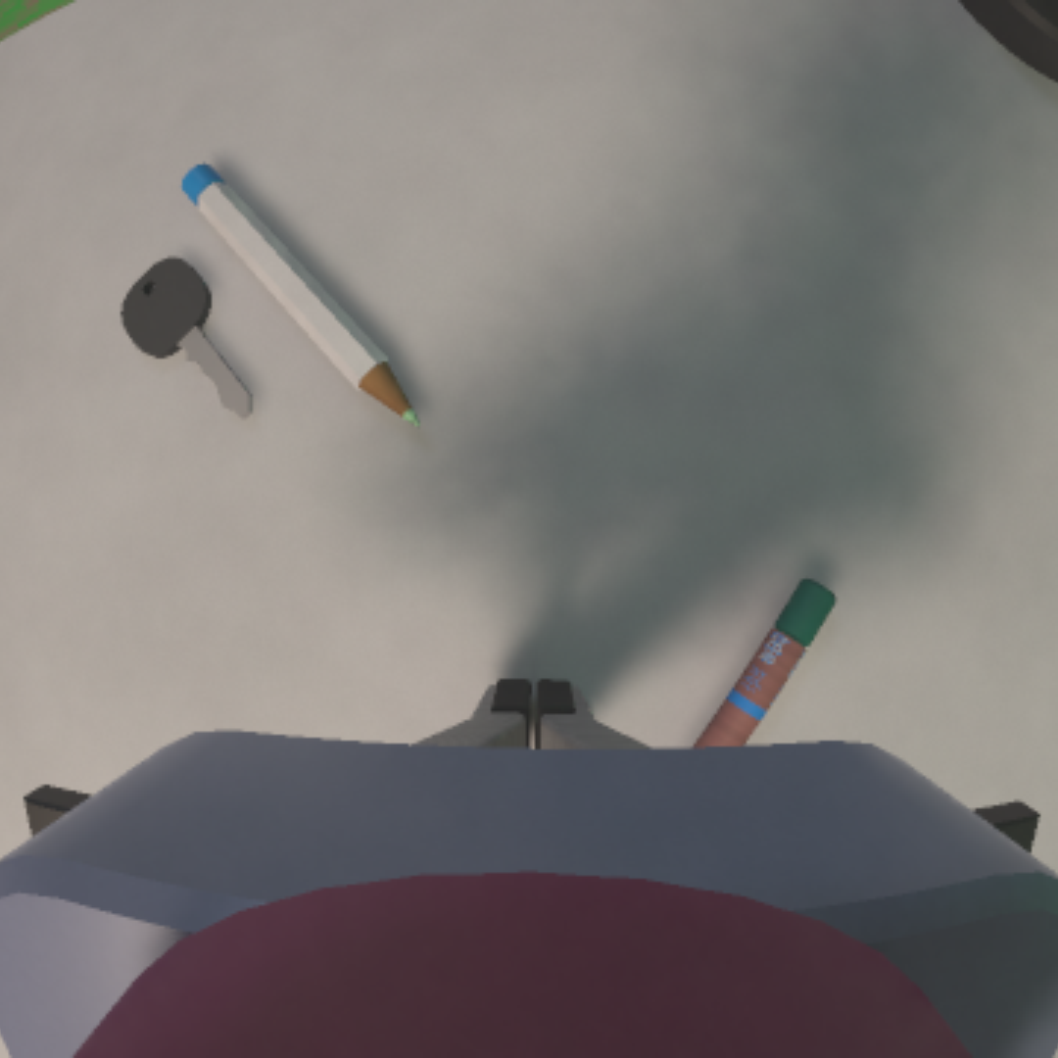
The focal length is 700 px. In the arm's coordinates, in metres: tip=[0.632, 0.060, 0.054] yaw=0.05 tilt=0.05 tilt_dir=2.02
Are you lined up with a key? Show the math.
Key: at (180, 327)
Spot straight below the gripper: (533, 710)
Error right in the image ≈ -0.092 m
Error up in the image ≈ 0.092 m
Image right, in the arm's axes = (cos(yaw), sin(yaw)) = (cos(0.05), sin(0.05)) = (0.999, 0.050)
Image up, in the arm's axes = (-sin(yaw), cos(yaw)) = (-0.050, 0.999)
Move = error right * image right + error up * image up = -0.092 * (0.999, 0.050) + 0.092 * (-0.050, 0.999) = (-0.097, 0.087) m
New position = tip + move = (0.632, 0.060) + (-0.097, 0.087) = (0.535, 0.147) m
Distance to move = sqrt((-0.097)^2 + 0.087^2) = 0.130 m
Lined up (within 0.02 m)? 0.130 >= 0.02, so no
